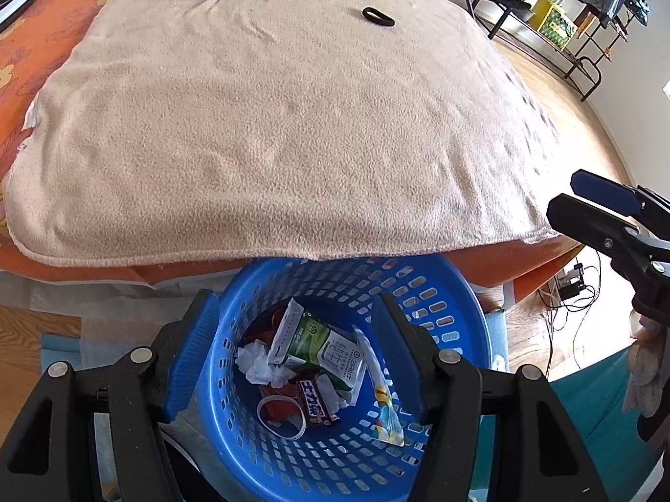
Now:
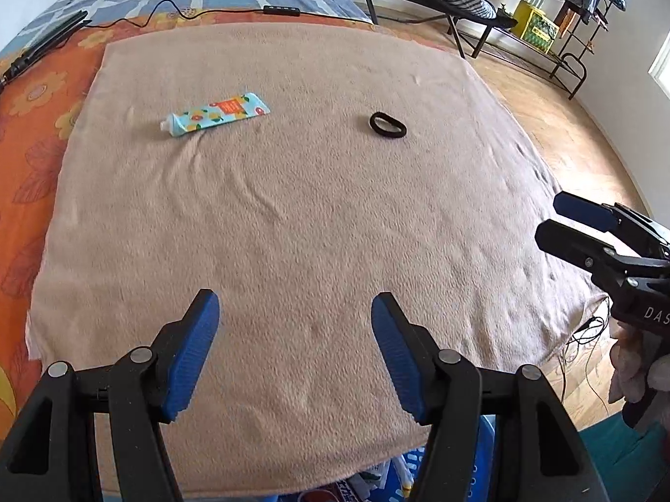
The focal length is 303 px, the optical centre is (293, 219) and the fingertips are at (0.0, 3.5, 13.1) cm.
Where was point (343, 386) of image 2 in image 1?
[312, 155]
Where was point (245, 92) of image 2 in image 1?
out of view
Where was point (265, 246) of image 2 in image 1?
[258, 52]
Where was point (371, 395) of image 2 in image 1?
[341, 172]
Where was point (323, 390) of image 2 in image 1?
[291, 154]
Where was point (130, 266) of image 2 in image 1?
[142, 55]
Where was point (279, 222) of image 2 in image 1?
[272, 43]
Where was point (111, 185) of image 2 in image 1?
[138, 18]
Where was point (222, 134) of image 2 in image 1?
out of view
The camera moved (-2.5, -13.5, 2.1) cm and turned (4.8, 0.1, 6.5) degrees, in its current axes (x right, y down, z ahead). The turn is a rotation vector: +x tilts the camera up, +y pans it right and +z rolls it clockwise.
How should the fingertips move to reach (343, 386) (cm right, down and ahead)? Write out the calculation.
Same point in image 1: (312, 155)
Lens distortion: too large to triangulate
Depth ≈ 17.2 cm
Right of the camera ≈ 3.3 cm
Down from the camera ≈ 10.8 cm
From the fingertips = (right, down, depth) - fingertips = (3.3, 10.8, 17.2) - (0.0, 3.5, 13.1) = (3.3, 7.3, 4.1) cm
Would closing now pinch that exact spot? no
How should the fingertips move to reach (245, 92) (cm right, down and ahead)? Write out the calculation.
Same point in image 1: out of view, so can't triangulate
Depth ≈ 29.9 cm
Right of the camera ≈ -5.1 cm
Down from the camera ≈ -13.5 cm
From the fingertips = (right, down, depth) - fingertips = (-5.1, -13.5, 29.9) - (0.0, 3.5, 13.1) = (-5.1, -17.0, 16.8) cm
Would closing now pinch that exact spot? no
